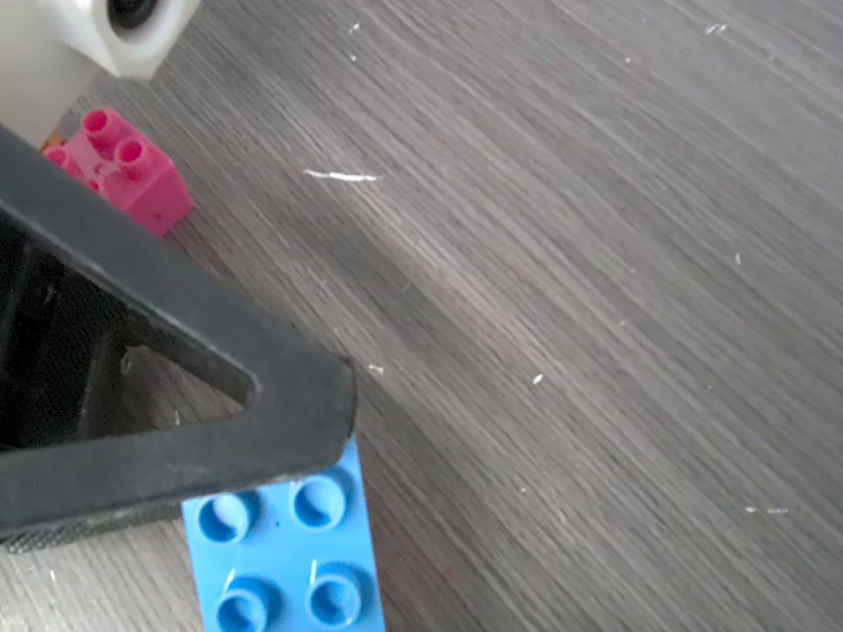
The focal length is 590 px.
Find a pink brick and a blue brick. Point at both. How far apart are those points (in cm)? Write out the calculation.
Pink brick: at (109, 156), depth ≈ 16.9 cm
Blue brick: at (279, 542), depth ≈ 10.5 cm
Difference across the image ≈ 10.5 cm
Depth difference = 16.9 − 10.5 = 6.4 cm
Total distance = √(difference across the image² + depth difference²) = √(10.5² + 6.4²) = 12.3 cm
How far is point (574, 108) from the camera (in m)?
0.177
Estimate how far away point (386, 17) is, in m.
0.197
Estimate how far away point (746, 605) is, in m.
0.131
